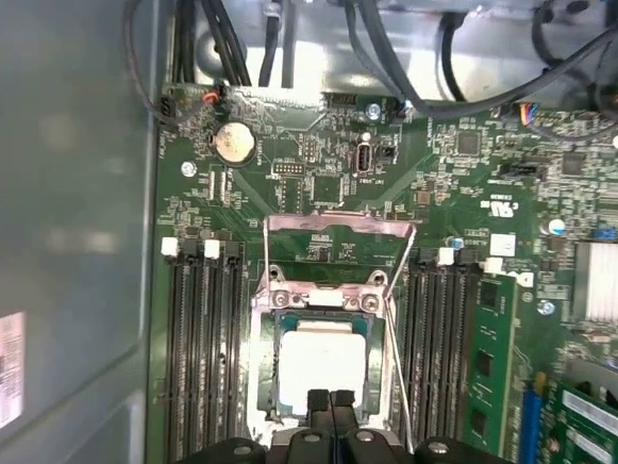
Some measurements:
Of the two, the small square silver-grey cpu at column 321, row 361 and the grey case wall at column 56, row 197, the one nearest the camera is the grey case wall.
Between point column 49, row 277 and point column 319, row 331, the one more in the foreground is point column 49, row 277.
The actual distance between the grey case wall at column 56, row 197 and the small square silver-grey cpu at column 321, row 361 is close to 14.1cm.
